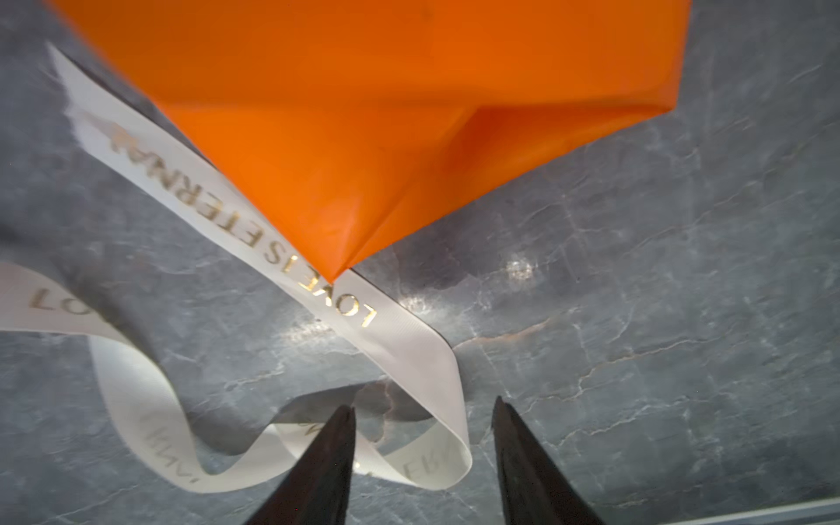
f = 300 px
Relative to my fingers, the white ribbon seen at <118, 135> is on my left.
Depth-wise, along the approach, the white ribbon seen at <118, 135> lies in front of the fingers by 2.1 in.
